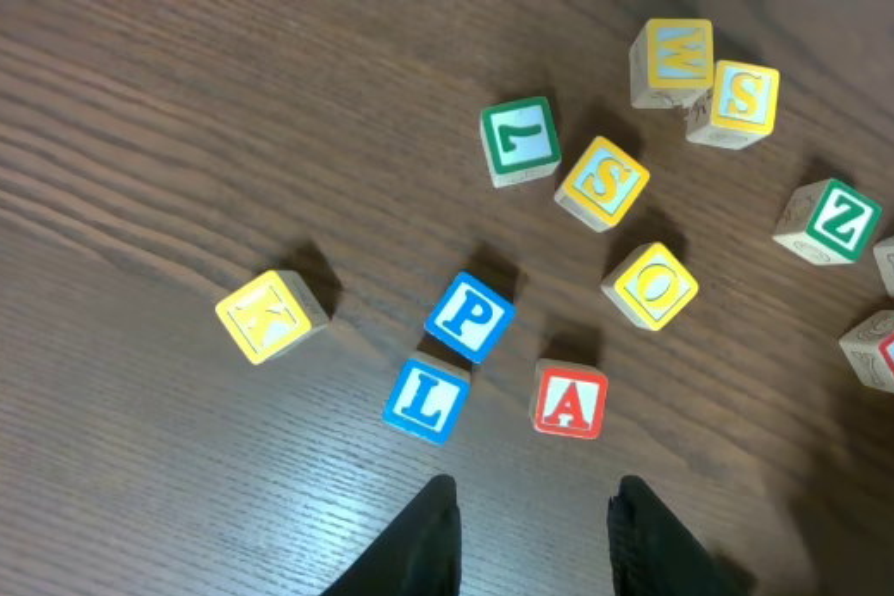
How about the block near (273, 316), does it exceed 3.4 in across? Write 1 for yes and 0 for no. 0
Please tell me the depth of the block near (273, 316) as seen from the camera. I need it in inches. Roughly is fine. 9
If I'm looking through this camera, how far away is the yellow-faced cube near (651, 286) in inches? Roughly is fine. 10
